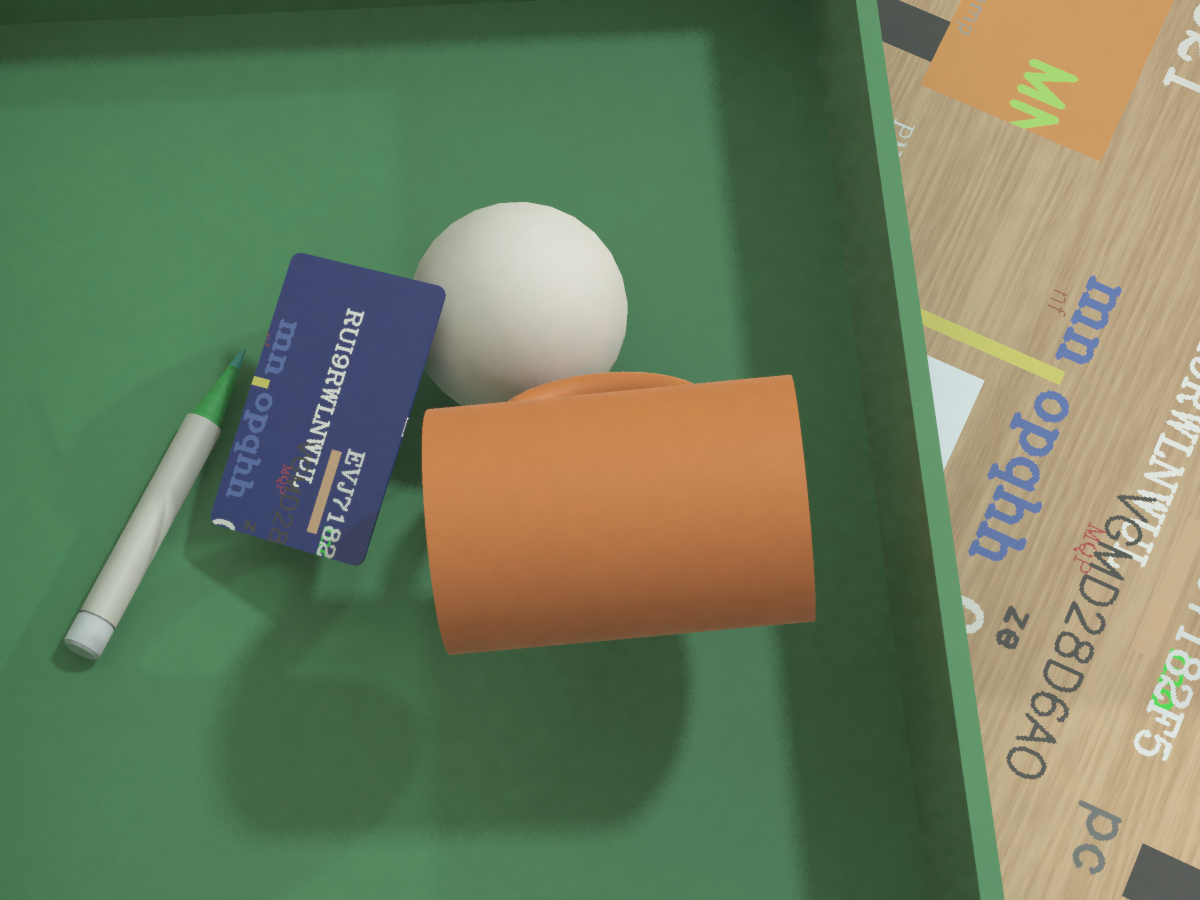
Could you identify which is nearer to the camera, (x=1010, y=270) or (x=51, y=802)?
(x=51, y=802)

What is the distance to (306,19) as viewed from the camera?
0.834 m

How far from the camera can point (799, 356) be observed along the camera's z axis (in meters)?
0.794

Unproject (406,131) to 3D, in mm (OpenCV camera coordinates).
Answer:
(-64, -105, 819)

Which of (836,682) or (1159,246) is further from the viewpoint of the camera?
(1159,246)

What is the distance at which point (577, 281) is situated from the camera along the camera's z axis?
733mm

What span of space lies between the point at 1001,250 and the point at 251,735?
0.289 m

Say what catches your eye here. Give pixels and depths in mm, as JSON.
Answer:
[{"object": "mug", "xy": [617, 511], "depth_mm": 648}, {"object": "ball", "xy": [521, 302], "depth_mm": 726}]

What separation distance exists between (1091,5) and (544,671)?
0.998 feet

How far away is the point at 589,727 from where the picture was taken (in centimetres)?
74.5

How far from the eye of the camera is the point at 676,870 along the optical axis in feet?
2.393

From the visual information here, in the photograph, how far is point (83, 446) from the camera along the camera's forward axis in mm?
772

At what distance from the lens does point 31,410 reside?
776 millimetres

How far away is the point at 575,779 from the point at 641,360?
0.138 m

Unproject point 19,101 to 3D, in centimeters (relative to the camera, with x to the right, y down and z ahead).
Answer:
(-19.0, -11.4, 81.7)

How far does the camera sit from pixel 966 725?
67.5 cm

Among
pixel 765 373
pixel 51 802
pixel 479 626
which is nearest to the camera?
pixel 479 626

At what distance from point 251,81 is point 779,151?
17.6 cm
